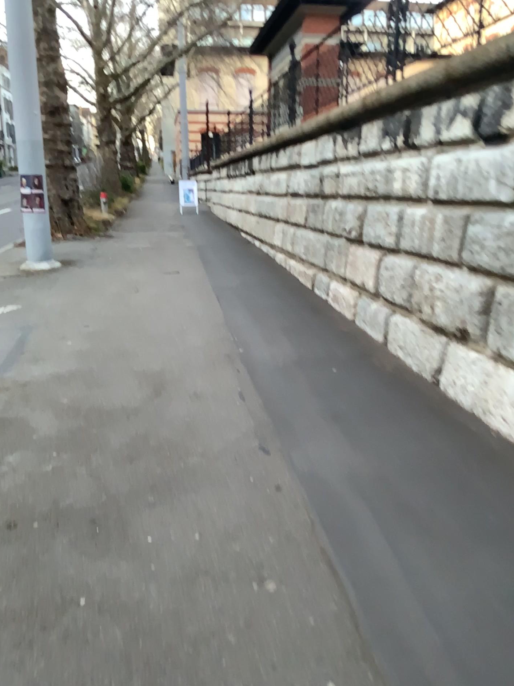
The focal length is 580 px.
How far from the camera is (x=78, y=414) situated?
4.00 meters

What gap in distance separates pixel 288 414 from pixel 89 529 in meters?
1.62

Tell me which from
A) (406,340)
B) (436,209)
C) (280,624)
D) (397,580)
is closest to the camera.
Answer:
(280,624)

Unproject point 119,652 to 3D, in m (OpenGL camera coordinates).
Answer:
(-0.47, -1.05, -1.98)

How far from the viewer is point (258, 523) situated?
269 centimetres

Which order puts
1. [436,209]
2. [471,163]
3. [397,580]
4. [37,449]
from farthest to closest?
[436,209] → [471,163] → [37,449] → [397,580]

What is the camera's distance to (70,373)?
4.78 m

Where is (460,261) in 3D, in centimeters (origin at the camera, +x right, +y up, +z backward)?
(149, 59, -420)

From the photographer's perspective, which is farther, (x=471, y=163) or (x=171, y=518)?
(x=471, y=163)

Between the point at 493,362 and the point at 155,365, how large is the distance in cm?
267

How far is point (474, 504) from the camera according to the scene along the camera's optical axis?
2814mm

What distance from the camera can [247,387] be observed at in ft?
14.5

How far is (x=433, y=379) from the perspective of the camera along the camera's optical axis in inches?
176

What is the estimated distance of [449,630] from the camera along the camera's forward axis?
6.67ft

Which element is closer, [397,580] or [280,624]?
[280,624]

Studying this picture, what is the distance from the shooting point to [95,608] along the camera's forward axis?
2.18 metres

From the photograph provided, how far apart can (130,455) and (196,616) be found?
55.2 inches

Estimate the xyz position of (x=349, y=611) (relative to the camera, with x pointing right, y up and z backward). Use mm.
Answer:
(339, -989, -2141)

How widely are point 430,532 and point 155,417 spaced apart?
2011mm

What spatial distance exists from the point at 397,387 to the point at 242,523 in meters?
2.11

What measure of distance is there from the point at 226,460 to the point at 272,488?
15.9 inches

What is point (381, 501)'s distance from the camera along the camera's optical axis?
2.84m

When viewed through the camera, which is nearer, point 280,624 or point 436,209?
point 280,624
